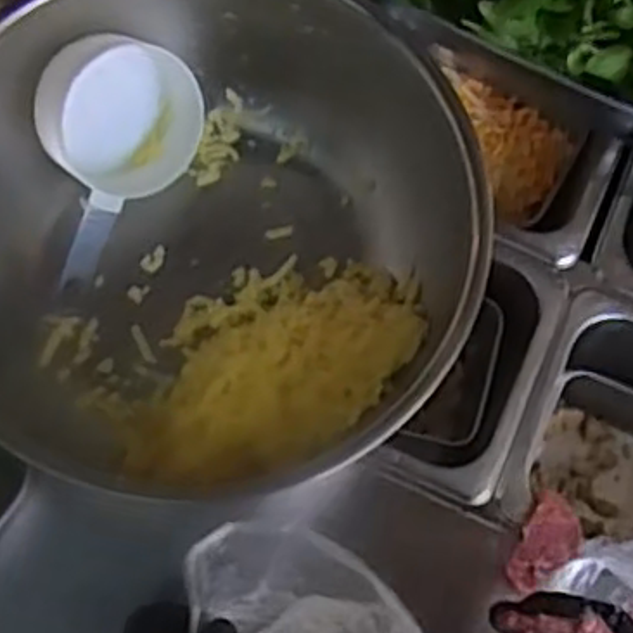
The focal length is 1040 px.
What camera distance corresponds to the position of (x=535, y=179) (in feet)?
2.477

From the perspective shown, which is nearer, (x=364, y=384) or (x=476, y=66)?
(x=364, y=384)

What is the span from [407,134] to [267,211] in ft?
0.375

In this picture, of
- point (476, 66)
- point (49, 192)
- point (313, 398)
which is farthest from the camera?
point (476, 66)

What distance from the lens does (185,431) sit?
578mm

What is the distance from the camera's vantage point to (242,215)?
2.162ft

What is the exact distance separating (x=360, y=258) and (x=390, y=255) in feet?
0.064

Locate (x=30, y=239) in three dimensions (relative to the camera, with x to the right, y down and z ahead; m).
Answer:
(-0.174, -0.047, 0.630)

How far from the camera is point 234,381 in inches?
23.15

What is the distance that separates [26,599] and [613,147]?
1.546 feet

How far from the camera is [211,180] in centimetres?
66.1

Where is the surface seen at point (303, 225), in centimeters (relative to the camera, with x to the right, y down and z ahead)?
(-0.8, -5.7, 65.9)

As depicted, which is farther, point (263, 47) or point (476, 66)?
point (476, 66)

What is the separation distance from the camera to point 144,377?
2.052 ft

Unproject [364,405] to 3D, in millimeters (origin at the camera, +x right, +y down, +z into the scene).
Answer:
(26, 49, 582)

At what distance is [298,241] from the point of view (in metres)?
0.656

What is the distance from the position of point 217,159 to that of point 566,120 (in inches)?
10.50

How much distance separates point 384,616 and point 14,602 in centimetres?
22.5

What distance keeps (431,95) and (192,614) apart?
0.306m

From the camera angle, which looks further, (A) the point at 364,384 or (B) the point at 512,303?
(B) the point at 512,303

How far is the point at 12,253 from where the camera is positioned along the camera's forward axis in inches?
24.37

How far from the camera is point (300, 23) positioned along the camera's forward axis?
0.626 m

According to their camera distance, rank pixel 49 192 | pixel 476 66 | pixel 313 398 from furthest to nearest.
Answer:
1. pixel 476 66
2. pixel 49 192
3. pixel 313 398
